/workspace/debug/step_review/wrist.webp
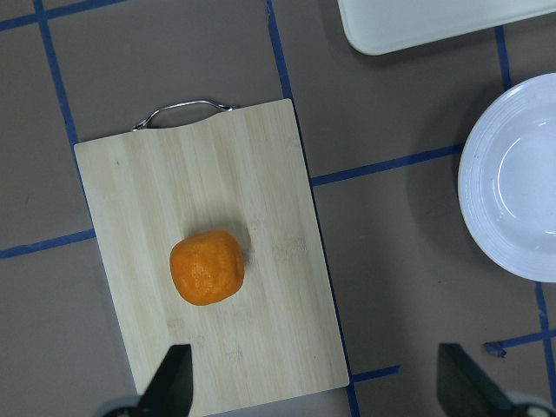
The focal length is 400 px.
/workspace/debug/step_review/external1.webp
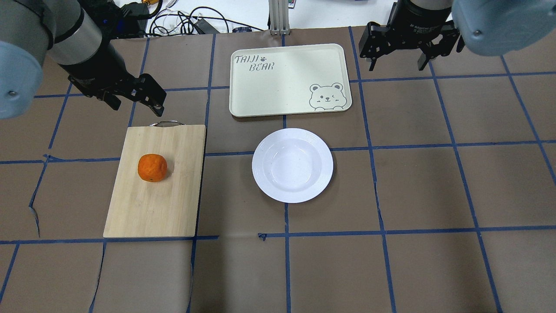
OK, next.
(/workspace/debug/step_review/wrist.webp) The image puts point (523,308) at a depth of 46.9cm.
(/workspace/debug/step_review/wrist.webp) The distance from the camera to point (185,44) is 43.7cm.
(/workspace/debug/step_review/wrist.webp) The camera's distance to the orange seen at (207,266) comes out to 38.2cm.
